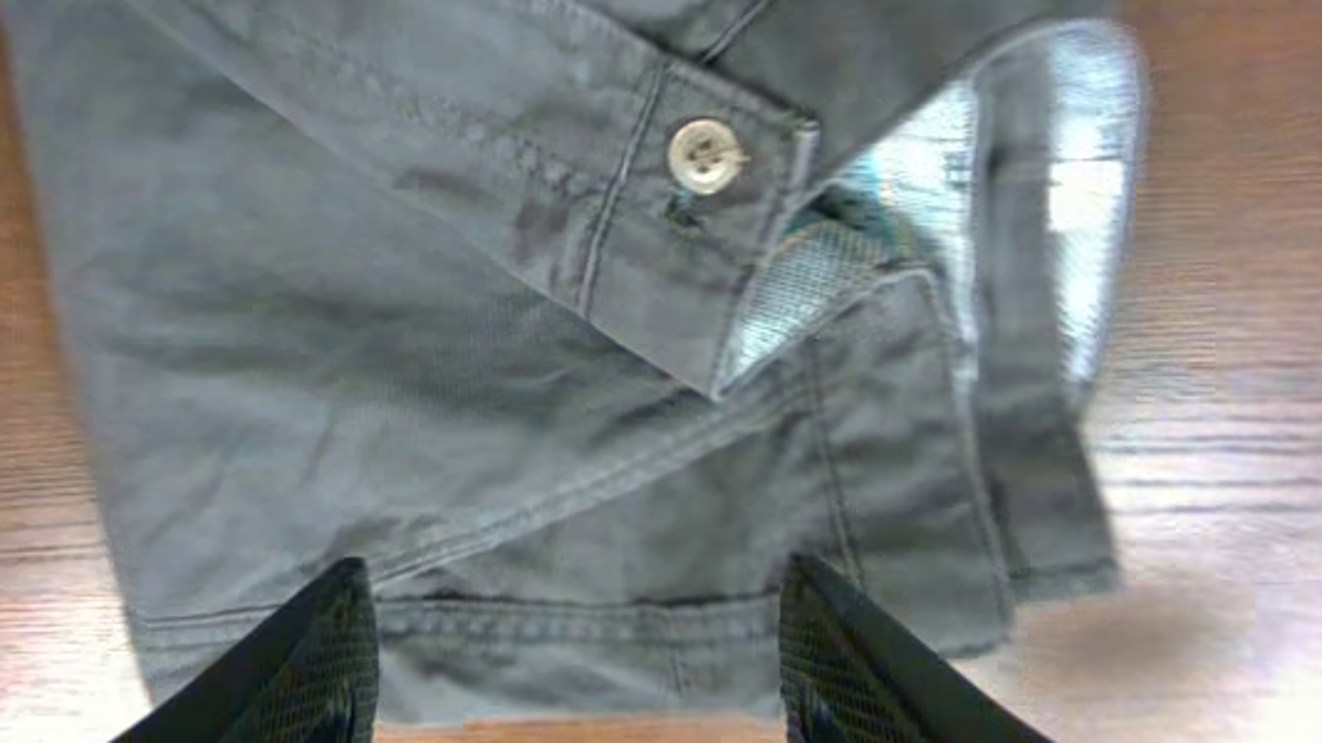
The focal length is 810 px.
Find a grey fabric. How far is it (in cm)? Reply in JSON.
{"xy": [451, 357], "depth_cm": 21.0}
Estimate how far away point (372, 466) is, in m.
0.209
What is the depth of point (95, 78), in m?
0.201
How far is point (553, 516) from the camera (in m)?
0.212
